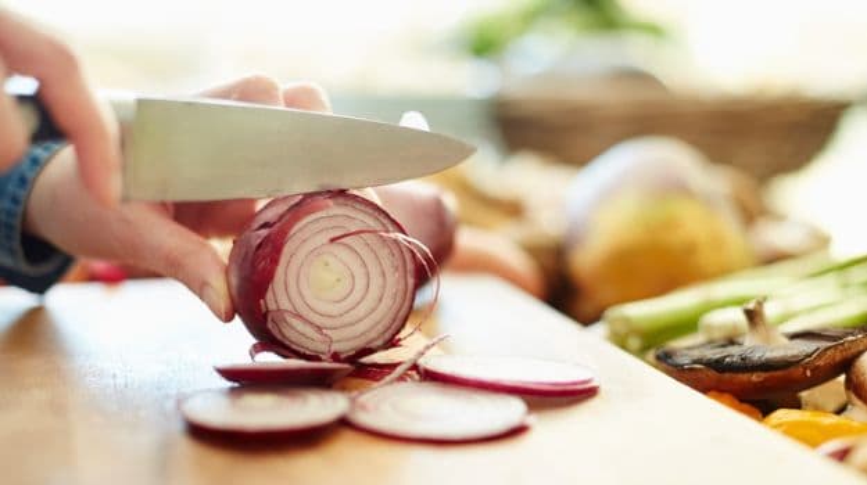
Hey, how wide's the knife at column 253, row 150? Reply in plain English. It measures about 3.9 cm.
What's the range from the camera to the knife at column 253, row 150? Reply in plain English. Roughly 71.3 cm from the viewpoint.
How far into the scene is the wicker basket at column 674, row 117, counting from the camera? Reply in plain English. I'd estimate 153.1 cm.
